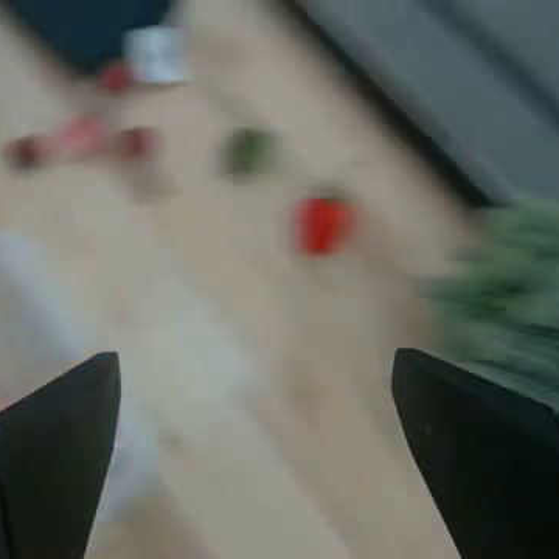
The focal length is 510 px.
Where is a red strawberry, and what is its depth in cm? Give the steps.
Location: (323, 218)
Edges: (325, 193), (325, 255)
Size in pixels = 255 - 193 = 62 px
Physical size ≈ 4.6 cm
Depth = focal length × physical size / size in pixels = 510 × 4.6 / 62 = 37.8 cm
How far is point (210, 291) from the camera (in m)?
0.363
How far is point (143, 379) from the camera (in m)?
0.333
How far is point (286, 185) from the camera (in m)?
0.406
